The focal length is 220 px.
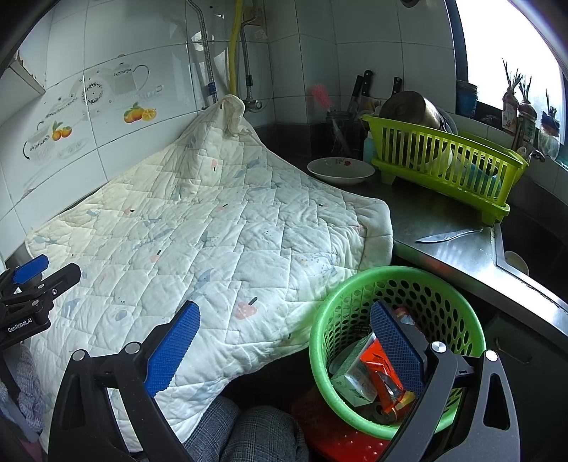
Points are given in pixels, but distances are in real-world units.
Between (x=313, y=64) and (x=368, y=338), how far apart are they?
826mm

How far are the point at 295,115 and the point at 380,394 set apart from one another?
2.686ft

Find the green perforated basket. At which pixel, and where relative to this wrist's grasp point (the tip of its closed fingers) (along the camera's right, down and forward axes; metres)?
(340,312), offset (0.090, 0.076, 0.196)

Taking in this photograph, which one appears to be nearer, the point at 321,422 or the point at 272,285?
the point at 272,285

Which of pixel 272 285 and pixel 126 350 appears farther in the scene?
pixel 272 285

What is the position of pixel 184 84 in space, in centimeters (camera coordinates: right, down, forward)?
(-29.5, -47.0, 48.0)

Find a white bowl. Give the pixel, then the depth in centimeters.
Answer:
(340, 170), 58.7 centimeters

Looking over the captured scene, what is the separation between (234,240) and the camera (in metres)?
0.36

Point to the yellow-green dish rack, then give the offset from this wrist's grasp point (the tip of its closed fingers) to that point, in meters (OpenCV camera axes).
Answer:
(443, 170), offset (0.365, -0.198, 0.251)

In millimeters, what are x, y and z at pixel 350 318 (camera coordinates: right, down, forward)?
(118, 136, 358)

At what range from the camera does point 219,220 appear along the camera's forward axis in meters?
0.42

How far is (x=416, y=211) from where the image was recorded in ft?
1.33

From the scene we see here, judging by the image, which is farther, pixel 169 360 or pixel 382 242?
pixel 382 242

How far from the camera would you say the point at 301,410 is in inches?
13.94

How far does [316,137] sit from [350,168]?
0.21 m

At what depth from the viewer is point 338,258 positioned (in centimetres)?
33.5

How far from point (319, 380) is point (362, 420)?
7.0cm

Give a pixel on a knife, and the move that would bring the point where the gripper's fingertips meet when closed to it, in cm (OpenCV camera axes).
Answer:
(447, 235), offset (31.3, -4.9, 20.4)

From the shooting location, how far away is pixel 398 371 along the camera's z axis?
0.07 metres

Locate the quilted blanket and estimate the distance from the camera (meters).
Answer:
(220, 227), 0.393 meters

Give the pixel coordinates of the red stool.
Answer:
(340, 444)

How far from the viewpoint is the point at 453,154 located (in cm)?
34.7

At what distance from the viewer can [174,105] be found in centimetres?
49.2
